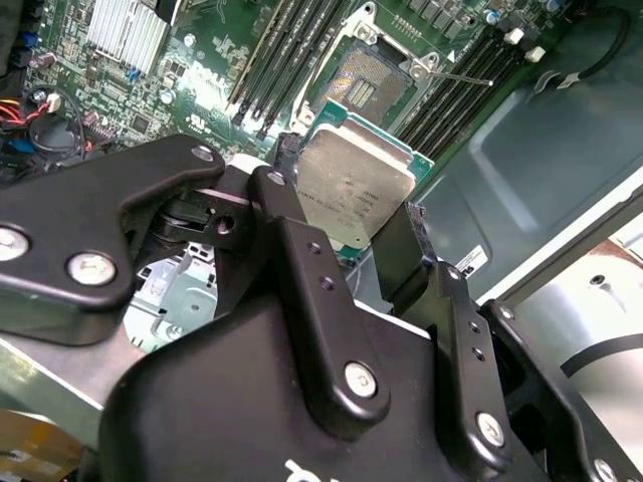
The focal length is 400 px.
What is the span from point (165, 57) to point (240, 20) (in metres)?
0.061

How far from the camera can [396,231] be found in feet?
0.488

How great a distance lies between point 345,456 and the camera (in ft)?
0.198

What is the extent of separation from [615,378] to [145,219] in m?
0.390

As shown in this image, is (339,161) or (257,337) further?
(339,161)

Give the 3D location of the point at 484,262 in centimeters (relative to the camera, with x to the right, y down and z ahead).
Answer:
(9.7, 1.4, 23.4)

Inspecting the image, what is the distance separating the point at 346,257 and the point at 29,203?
0.121 meters

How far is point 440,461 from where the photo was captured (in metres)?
0.069

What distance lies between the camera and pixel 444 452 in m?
0.071

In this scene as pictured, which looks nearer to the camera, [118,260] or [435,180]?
[118,260]

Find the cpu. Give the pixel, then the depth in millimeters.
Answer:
(354, 196), 148 millimeters

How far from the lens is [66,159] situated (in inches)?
12.30

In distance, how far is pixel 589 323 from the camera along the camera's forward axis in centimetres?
34.6

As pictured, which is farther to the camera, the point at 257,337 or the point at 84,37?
the point at 84,37

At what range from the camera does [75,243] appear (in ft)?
0.204

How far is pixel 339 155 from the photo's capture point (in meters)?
0.138

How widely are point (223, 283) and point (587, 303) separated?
1.230 ft

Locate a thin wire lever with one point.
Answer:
[467, 78]

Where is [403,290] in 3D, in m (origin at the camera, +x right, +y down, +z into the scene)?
(0.028, 0.017, 0.134)
